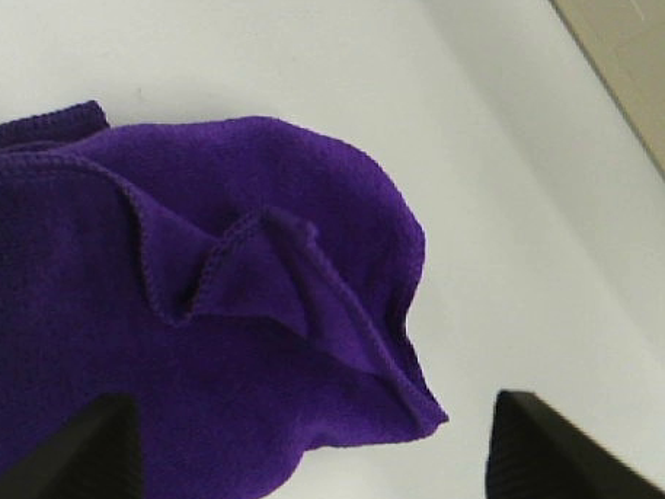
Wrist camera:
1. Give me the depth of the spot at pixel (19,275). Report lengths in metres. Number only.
0.19
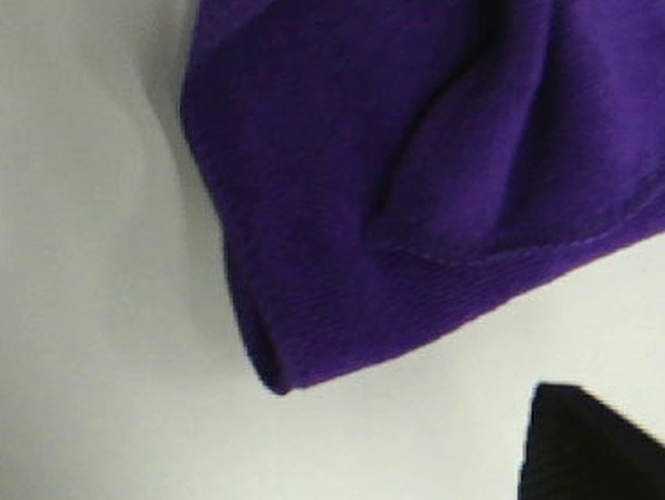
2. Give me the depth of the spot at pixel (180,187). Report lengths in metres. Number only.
0.18
